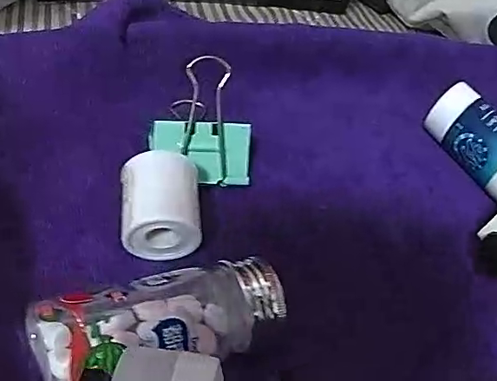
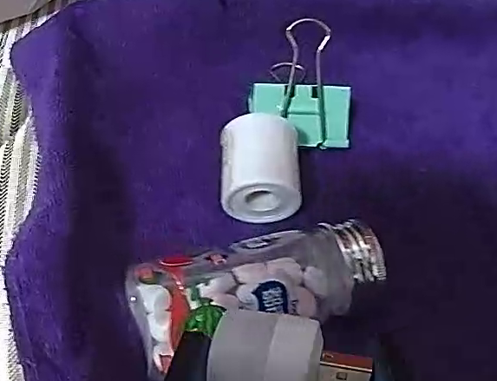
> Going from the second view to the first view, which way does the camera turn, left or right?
right
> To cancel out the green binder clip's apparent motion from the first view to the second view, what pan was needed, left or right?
right
